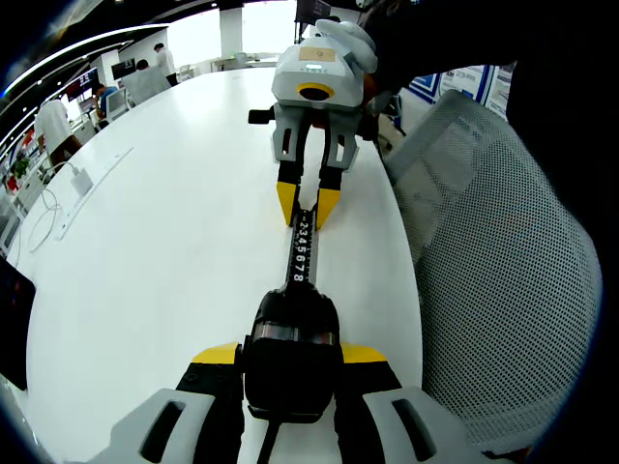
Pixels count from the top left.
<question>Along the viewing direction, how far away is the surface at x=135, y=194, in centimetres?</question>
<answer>Measured from the camera, the surface at x=135, y=194 is 25.2 centimetres away.</answer>
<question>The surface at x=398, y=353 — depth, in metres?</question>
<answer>Measured from the camera, the surface at x=398, y=353 is 0.153 metres away.</answer>
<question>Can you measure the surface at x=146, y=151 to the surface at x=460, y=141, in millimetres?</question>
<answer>The actual distance between the surface at x=146, y=151 and the surface at x=460, y=141 is close to 597 millimetres.</answer>
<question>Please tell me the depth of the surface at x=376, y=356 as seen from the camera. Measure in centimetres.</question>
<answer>The range from the camera to the surface at x=376, y=356 is 8.1 centimetres.</answer>
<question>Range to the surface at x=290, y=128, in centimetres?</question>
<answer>The camera is separated from the surface at x=290, y=128 by 18.0 centimetres.</answer>
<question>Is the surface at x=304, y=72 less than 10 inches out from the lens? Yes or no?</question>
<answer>yes</answer>
